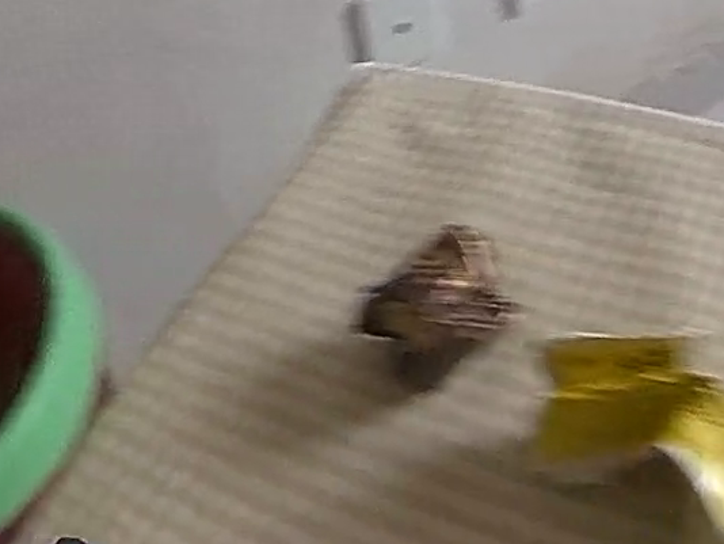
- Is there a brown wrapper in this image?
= yep
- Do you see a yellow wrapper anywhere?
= yep
